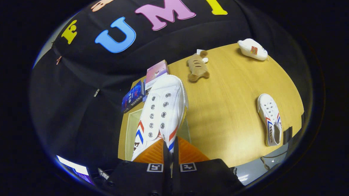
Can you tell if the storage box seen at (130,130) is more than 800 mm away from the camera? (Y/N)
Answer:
N
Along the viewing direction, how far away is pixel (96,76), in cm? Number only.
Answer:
78.4
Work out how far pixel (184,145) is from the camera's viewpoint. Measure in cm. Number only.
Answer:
10.9
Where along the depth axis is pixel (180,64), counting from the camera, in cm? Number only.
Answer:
70.0
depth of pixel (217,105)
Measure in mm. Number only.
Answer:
399
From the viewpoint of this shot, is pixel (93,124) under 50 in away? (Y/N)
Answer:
Y
